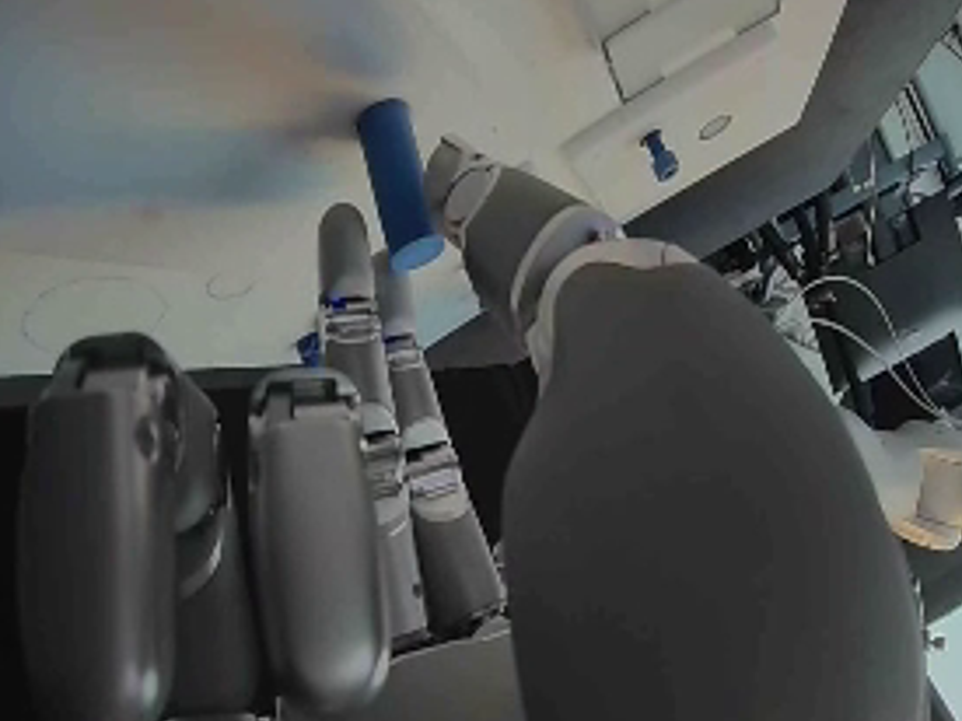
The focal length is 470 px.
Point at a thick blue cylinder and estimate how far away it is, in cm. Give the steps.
Pixel: (386, 131)
Endpoints: (378, 101), (419, 264)
Size in the image = √((419 − 378)² + (264 − 101)²) = 168 px
Real size ≈ 4.4 cm
Depth = focal length × real size / size in the image = 470 × 4.4 / 168 = 12.3 cm
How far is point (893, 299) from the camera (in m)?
1.222
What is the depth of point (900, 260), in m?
1.212
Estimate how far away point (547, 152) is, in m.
0.212
